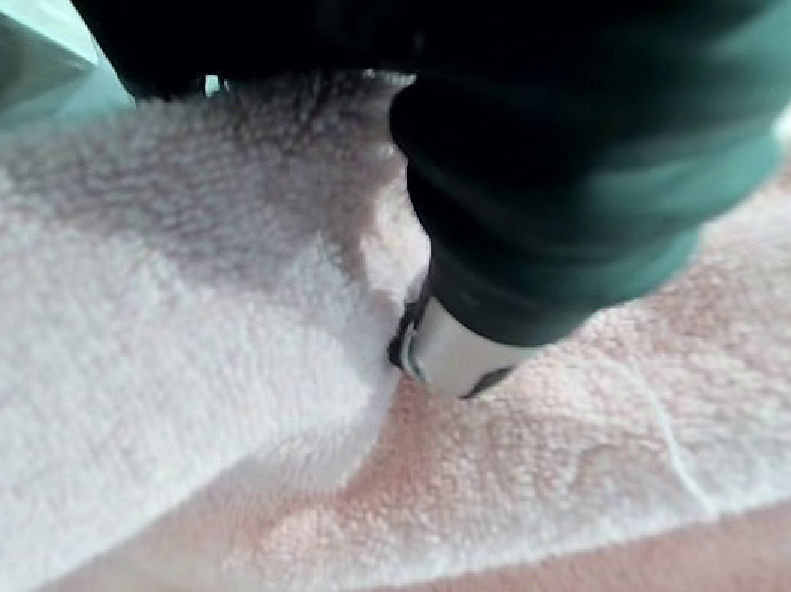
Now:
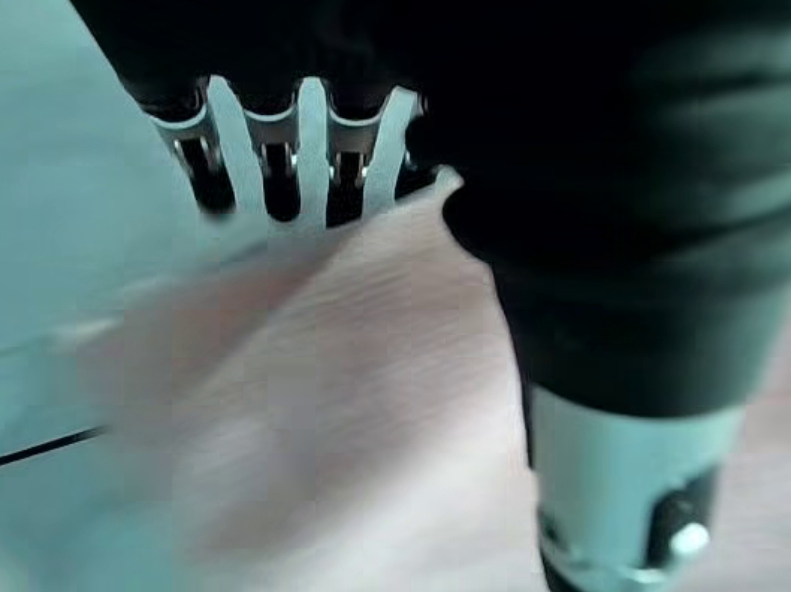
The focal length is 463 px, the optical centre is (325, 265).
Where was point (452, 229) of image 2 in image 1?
on the gripper
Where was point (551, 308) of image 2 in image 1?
on the gripper
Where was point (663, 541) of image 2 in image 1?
on the gripper
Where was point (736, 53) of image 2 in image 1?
on the gripper
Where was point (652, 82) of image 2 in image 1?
on the gripper
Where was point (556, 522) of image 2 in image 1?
on the gripper
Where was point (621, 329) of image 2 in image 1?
on the gripper
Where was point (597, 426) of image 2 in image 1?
on the gripper
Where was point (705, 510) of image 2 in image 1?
on the gripper
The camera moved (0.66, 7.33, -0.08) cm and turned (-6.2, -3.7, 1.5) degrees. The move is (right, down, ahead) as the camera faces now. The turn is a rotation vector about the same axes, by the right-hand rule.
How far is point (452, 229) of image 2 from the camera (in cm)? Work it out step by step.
Same point in image 1: it moves with the camera, so can't triangulate
Depth ~ 8.4 cm
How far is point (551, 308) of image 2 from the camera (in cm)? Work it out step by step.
Same point in image 1: it moves with the camera, so can't triangulate
Depth ~ 6.7 cm
